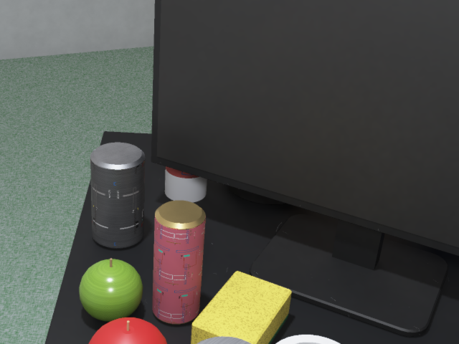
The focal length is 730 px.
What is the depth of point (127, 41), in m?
3.548
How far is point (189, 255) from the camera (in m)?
0.758
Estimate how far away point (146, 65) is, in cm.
338.7
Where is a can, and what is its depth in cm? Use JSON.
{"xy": [117, 195], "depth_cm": 87.6}
